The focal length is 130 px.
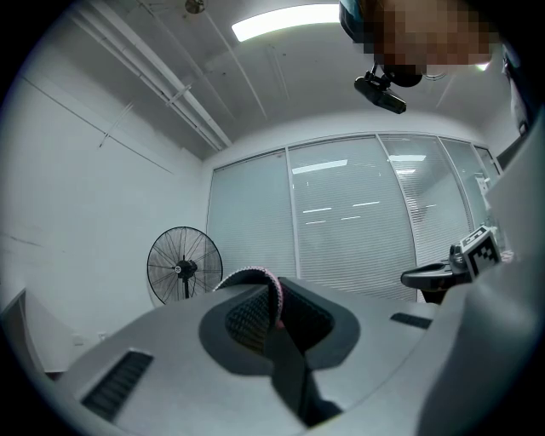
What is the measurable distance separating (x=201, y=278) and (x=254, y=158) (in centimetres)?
142.8

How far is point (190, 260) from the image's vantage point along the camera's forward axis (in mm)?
1020

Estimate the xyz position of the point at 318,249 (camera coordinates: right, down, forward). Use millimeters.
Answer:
(390, 258, 1025)

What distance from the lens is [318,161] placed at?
1.210 m

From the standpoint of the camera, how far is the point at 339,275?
3.024 feet

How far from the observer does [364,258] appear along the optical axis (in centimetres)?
89.0

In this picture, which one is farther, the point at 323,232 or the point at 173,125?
the point at 173,125

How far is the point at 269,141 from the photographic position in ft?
4.745

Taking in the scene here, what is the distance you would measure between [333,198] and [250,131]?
4.760 feet

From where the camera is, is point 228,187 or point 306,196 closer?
point 306,196

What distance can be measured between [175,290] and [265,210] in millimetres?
1104

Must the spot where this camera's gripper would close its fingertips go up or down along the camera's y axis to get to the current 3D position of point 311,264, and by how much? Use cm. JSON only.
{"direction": "down", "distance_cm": 33.2}

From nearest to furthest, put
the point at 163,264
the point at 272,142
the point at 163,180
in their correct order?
1. the point at 163,264
2. the point at 163,180
3. the point at 272,142

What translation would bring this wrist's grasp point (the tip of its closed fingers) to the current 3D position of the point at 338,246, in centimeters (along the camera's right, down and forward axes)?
(53.8, 18.0, 87.0)

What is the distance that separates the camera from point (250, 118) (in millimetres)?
1691

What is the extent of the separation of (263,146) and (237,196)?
2.317 ft

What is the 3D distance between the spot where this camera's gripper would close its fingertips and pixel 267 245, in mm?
1080

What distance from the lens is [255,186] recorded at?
1.366 m

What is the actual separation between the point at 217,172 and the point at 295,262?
1481 millimetres

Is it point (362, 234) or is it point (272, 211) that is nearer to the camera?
point (362, 234)

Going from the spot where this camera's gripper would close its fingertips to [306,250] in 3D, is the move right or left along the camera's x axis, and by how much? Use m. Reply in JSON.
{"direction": "right", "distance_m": 0.280}

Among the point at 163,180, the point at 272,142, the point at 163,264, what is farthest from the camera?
the point at 272,142

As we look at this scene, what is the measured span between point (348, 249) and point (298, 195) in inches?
25.61

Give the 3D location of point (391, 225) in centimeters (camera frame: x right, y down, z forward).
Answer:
(101.6, 5.9, 86.6)

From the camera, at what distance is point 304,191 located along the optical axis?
3.881 feet

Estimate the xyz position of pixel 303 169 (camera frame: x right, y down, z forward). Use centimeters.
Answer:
(31.7, -49.2, 123.6)

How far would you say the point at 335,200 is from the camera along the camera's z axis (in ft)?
3.512
